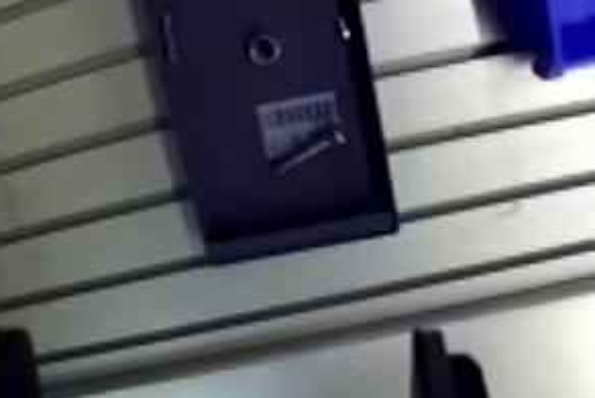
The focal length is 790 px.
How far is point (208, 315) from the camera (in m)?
0.549
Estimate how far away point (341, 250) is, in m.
0.533
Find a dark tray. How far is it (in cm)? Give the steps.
Pixel: (249, 13)
Edge pixels: (166, 104), (370, 66)
Size in the image = √((370 - 166)² + (104 - 66)²) = 208 px
Physical size ≈ 12.7 cm
Depth = focal length × physical size / size in the image = 790 × 12.7 / 208 = 48.2 cm
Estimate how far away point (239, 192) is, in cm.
50.8
